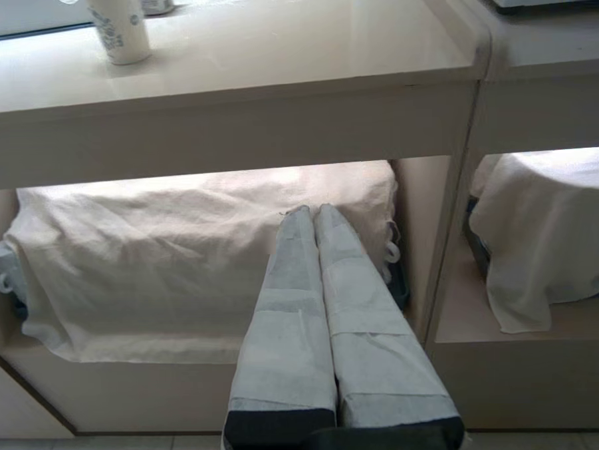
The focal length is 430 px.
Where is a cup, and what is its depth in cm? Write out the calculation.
Position in the image: (119, 28)
Endpoints: (97, 33), (145, 25)
Apparent span = sqrt((145 - 97)**2 + (33 - 25)**2) = 49 px
Physical span ~ 5.6 cm
Depth = focal length * physical span / apparent span = 430 * 5.6 / 49 = 49.1 cm
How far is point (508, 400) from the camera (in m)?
0.900
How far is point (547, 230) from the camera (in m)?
0.700
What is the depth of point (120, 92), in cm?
46.7
